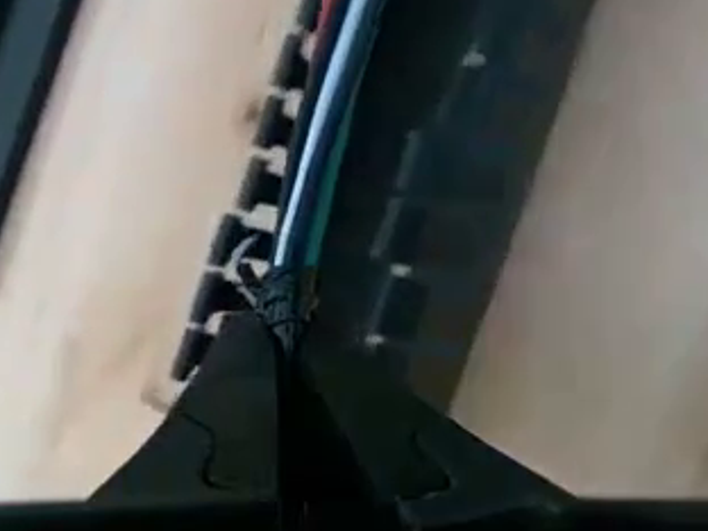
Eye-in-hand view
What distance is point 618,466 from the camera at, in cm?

Depth: 19cm.

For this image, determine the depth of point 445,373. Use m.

Depth: 0.21m.

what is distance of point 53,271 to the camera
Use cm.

Its depth is about 28cm.

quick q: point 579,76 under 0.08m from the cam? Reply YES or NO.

NO.

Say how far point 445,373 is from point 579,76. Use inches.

Best guess: 3in.

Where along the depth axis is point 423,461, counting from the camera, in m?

The camera is 0.07m from point 423,461.

